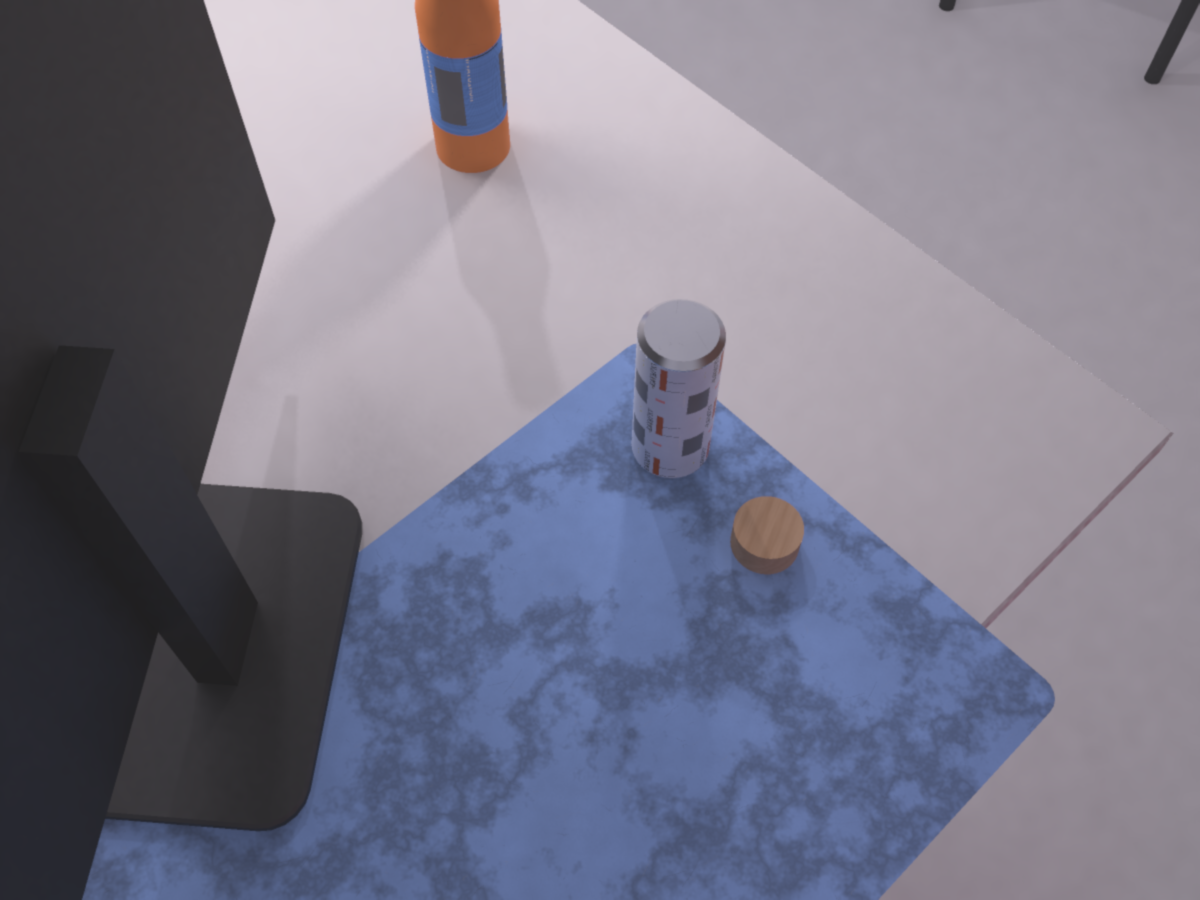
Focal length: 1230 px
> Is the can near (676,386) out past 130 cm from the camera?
No
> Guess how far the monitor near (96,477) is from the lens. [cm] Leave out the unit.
53.3
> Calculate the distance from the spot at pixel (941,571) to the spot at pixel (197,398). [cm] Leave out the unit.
47.5
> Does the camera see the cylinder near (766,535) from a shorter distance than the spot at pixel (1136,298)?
Yes
